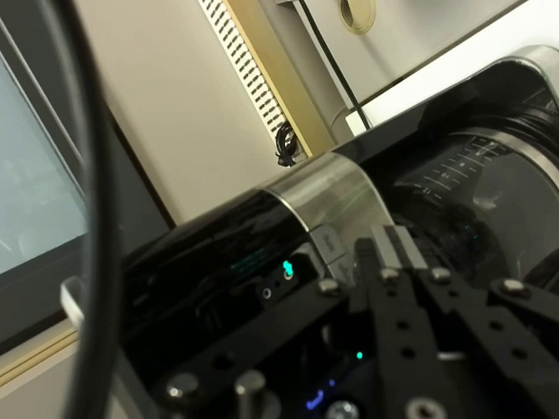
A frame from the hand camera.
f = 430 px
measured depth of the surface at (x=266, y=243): 17.9cm
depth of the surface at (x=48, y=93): 55.2cm
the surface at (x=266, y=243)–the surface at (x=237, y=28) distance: 50.4cm
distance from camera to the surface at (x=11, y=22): 55.5cm
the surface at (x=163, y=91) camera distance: 60.1cm
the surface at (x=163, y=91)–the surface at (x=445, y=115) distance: 41.6cm
